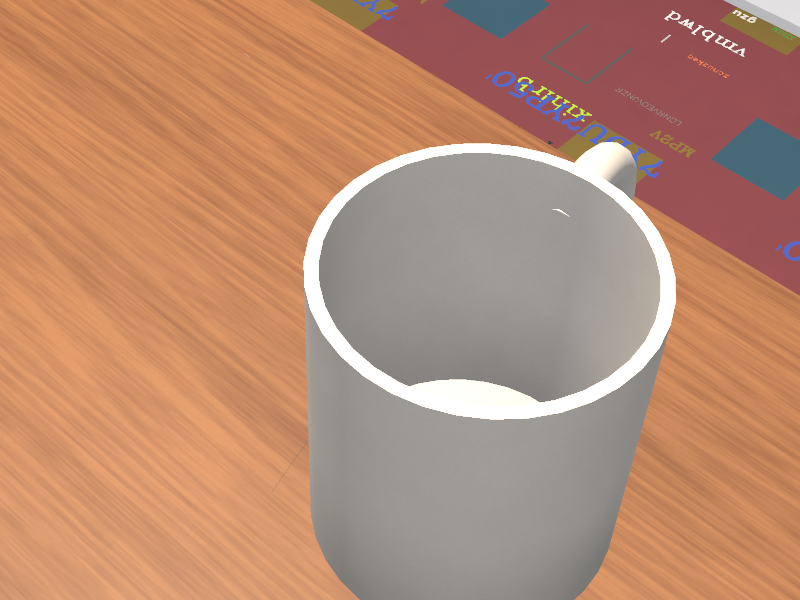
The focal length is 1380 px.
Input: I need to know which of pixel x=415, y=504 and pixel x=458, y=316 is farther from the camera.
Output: Farther: pixel x=458, y=316
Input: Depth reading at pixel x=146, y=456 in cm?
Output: Its depth is about 34.2 centimeters.
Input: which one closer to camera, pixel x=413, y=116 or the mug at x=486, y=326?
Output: That would be the mug at x=486, y=326.
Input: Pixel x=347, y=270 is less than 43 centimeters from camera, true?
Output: yes
